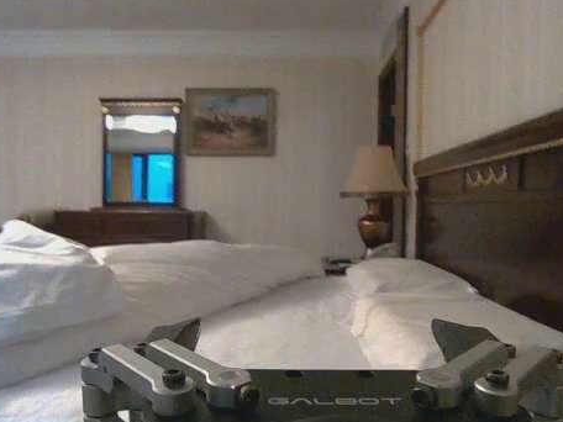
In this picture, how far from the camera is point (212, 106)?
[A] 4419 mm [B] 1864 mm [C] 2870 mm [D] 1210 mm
A
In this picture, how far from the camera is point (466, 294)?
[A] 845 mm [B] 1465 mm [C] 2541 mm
B
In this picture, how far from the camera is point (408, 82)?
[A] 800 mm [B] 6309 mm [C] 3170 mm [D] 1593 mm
C
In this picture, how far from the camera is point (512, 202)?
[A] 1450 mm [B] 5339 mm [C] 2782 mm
A
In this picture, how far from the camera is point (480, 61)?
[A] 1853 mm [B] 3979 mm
A
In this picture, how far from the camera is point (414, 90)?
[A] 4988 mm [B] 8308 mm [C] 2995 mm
C
